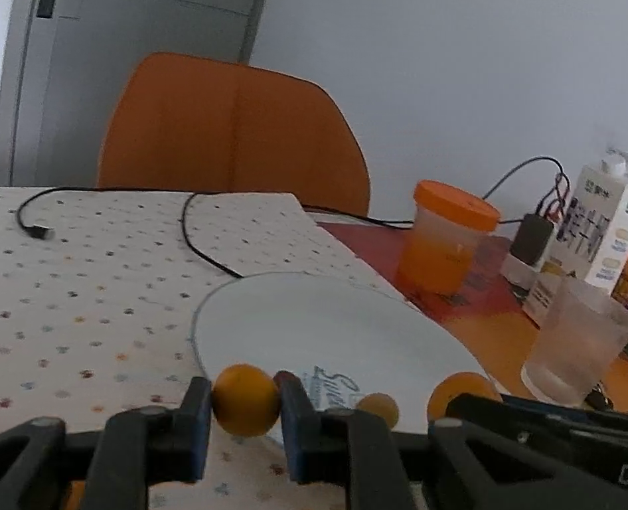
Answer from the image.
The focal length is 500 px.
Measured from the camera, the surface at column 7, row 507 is 5.4 cm away.
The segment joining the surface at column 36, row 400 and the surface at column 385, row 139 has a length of 113.5 cm.
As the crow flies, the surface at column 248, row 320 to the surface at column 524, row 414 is 21.1 cm.
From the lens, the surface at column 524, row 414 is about 16.2 cm away.
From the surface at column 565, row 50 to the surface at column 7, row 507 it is 104.8 cm.
